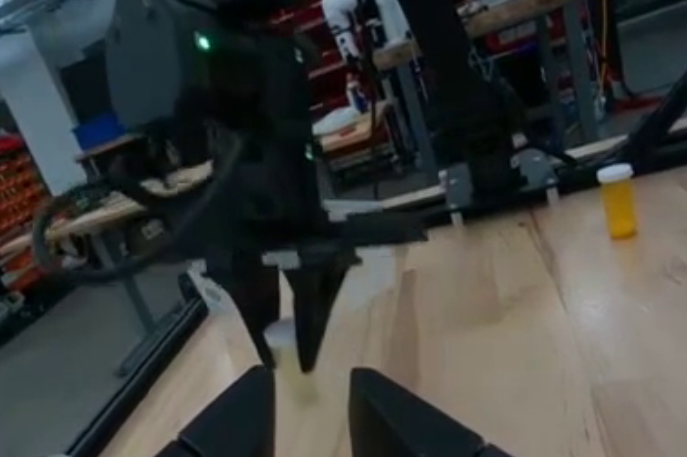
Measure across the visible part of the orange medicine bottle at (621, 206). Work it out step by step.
Actual size: about 6.5 cm
Opposite edges: (612, 165), (628, 235)
Apparent size = sqrt((628 - 612)^2 + (235 - 165)^2) = 72 px
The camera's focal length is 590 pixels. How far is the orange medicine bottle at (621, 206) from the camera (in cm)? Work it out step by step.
Depth = focal length * actual size / apparent size = 590 * 6.5 / 72 = 53.3 cm
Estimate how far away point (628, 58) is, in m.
4.01
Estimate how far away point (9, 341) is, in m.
4.13
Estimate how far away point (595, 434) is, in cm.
32.8
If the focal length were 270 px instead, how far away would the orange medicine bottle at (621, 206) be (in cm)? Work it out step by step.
Depth = focal length * actual size / apparent size = 270 * 6.5 / 72 = 24.4 cm
